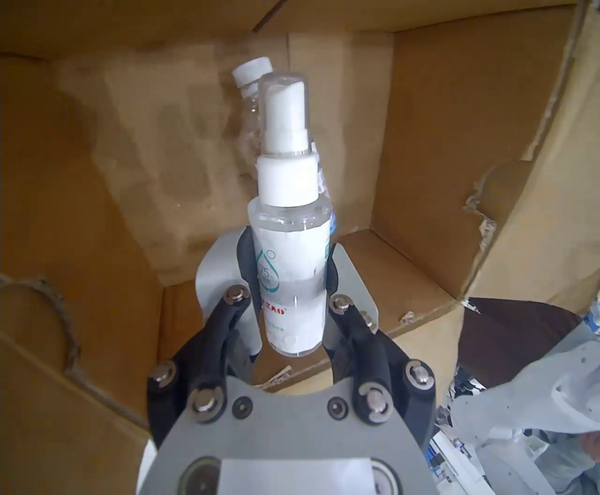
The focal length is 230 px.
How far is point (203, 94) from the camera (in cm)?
18.0
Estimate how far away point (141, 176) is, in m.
0.20
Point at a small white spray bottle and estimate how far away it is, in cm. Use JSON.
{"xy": [290, 215], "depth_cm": 9.6}
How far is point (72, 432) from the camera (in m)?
0.09
